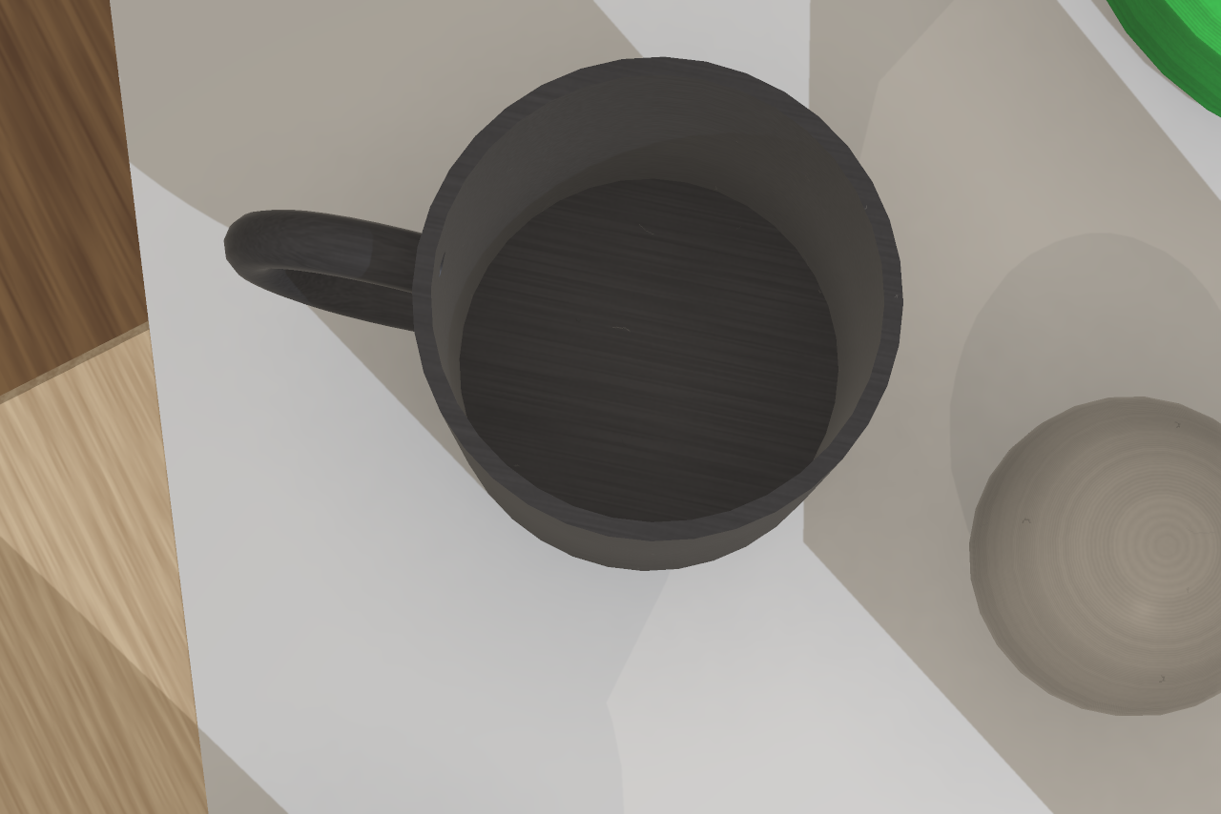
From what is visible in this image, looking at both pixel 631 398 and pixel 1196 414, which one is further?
pixel 631 398

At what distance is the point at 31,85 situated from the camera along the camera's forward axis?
110.8 centimetres

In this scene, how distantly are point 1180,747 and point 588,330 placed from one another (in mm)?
136

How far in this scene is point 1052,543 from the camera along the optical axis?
417 mm

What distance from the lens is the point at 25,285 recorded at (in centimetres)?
109.7

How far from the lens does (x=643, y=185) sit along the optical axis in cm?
47.2

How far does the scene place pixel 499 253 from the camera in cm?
47.0

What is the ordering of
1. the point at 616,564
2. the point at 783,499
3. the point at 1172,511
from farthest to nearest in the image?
the point at 616,564, the point at 1172,511, the point at 783,499

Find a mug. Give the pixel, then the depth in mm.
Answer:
(630, 305), 469 mm

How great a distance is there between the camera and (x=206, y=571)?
46.6 centimetres

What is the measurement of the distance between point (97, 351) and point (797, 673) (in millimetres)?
147

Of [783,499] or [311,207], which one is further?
[311,207]

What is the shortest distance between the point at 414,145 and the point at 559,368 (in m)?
0.052

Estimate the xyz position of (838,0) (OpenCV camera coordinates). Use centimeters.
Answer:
(4.4, -7.9, 48.0)

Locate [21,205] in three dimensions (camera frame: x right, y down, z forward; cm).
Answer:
(-26.3, -9.0, 110.2)

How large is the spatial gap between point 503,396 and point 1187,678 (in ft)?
0.446

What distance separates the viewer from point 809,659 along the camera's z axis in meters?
0.465

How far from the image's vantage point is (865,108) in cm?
47.8
